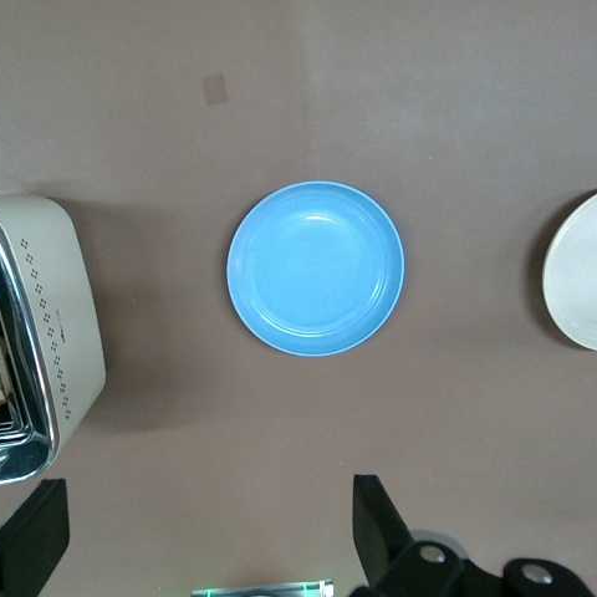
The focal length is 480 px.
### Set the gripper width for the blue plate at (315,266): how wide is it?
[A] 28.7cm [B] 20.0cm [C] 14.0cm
B

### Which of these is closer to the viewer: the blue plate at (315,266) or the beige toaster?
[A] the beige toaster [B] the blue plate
A

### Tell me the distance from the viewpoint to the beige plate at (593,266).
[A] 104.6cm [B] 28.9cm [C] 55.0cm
C

